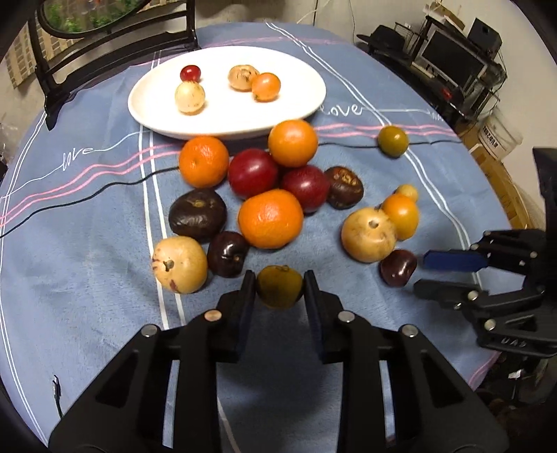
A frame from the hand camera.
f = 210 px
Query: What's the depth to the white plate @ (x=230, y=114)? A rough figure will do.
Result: Approx. 221 millimeters.
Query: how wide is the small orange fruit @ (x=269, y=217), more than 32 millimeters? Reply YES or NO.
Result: YES.
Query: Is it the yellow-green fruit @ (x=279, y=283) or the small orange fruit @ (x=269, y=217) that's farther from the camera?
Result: The small orange fruit.
